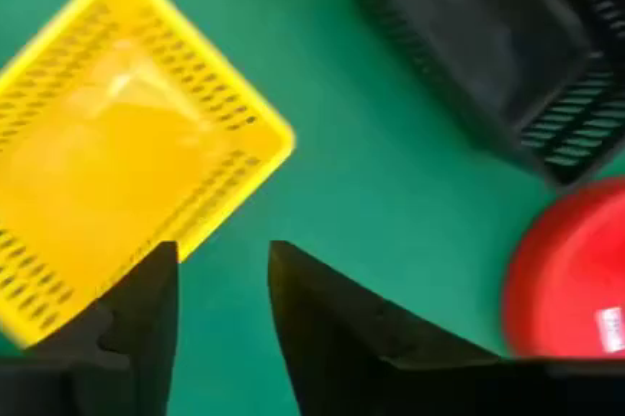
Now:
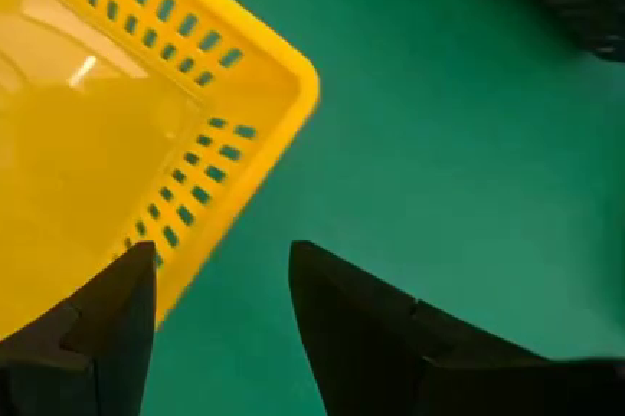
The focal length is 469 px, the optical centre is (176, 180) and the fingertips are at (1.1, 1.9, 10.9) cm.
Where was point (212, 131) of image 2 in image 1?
[232, 159]
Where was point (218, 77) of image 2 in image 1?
[240, 127]
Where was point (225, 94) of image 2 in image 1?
[242, 137]
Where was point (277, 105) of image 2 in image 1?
[265, 150]
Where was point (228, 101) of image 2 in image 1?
[243, 142]
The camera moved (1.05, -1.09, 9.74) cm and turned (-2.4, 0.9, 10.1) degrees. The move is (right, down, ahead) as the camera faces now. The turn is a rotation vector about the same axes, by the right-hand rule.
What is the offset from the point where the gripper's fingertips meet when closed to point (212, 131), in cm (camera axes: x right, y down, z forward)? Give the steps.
In image 1: (232, 159)
Lens distortion: small
Corrected for the turn = (232, 159) rotated by (2.4, -0.9, -10.1) degrees = (218, 131)
Shift in x = 218 - 212 = 6 px, too small to triangulate
Depth ~ 14.9 cm
Right of the camera = (x - centre x) * depth / focal length = (212 - 176) * 14.9 / 469 = 1.1 cm
Down from the camera = (y - centre y) * depth / focal length = (131 - 180) * 14.9 / 469 = -1.6 cm
Offset = (right, down, depth) - fingertips = (1.1, -1.6, 14.9) - (1.1, 1.9, 10.9) = (0.0, -3.5, 4.0) cm
Between the fingers? no
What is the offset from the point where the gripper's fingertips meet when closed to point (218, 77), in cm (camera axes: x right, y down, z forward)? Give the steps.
In image 1: (240, 127)
Lens distortion: small
Corrected for the turn = (240, 127) rotated by (2.4, -0.9, -10.1) degrees = (221, 97)
Shift in y = 97 - 77 = 20 px
Pixels from centre = 97 - 180 = -83 px
Depth = (focal length * move down - pixels from centre * move ahead) / shift = (469 * (-1.09) - (-83) * 9.74) / 20 = (-511.21 - (-808.42)) / 20 = 297.21 / 20 = 14.9 cm
Right of the camera = (x - centre x) * depth / focal length = (218 - 176) * 14.9 / 469 = 1.3 cm
Down from the camera = (y - centre y) * depth / focal length = (77 - 180) * 14.9 / 469 = -3.3 cm
Offset = (right, down, depth) - fingertips = (1.3, -3.3, 14.9) - (1.1, 1.9, 10.9) = (0.2, -5.2, 4.0) cm
Between the fingers? no
